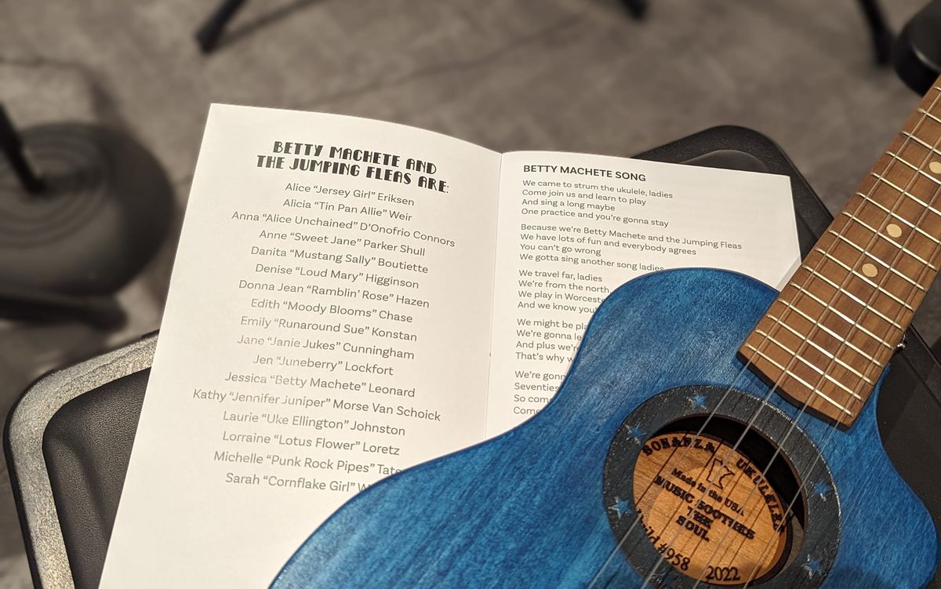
narrower than 0.99in, the sound hole @ (718, 502)? (Y/N) N
From end to end, how long is the fret wire @ (800, 380)? A rough figure will do. close to 2in
Based on this photo, what's the distance between the sound hole @ (718, 502) and the fret wire @ (800, 380)? A rough figure will do. Close to 2in.
Say how far the white paper page @ (608, 250) is from the open booklet @ (384, 316). A rough figure will do. Roughly 4in.
